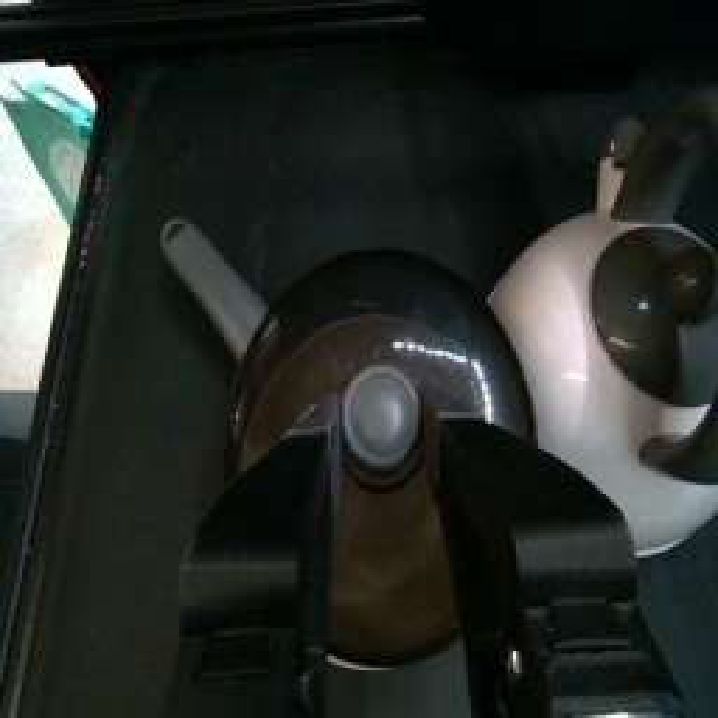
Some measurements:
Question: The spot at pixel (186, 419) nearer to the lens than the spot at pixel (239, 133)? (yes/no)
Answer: yes

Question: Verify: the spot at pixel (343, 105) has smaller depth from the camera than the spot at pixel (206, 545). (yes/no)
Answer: no

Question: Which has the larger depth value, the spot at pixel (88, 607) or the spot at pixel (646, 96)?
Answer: the spot at pixel (646, 96)

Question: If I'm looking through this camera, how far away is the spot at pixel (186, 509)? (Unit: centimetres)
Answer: 25.3 centimetres

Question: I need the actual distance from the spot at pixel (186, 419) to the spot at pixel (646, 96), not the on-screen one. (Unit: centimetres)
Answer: 38.8 centimetres

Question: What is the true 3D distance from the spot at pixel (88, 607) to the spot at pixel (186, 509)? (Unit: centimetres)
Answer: 6.2 centimetres

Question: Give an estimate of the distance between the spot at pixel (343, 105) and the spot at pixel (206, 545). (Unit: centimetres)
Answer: 34.1 centimetres

